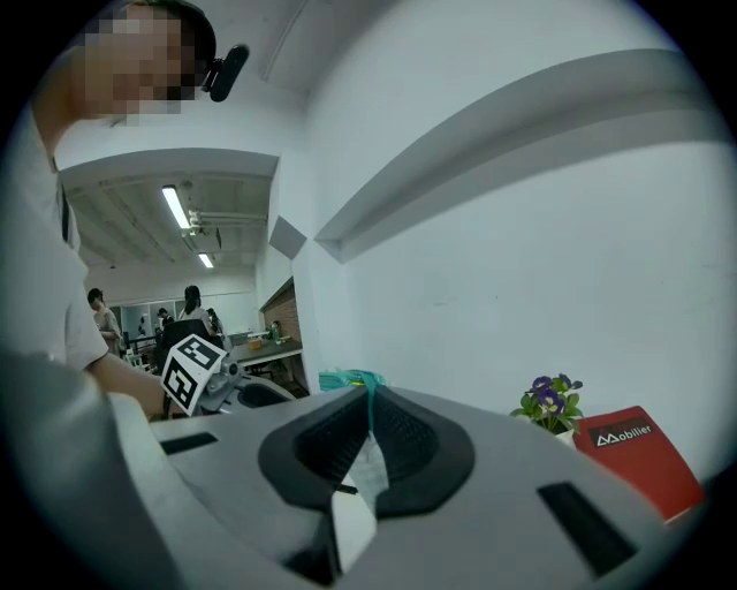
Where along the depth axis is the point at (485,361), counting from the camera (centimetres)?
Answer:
I'd estimate 43.9 centimeters.
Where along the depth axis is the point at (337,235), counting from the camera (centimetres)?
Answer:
I'd estimate 94.8 centimeters.
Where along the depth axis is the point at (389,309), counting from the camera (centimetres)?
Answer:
I'd estimate 73.5 centimeters.
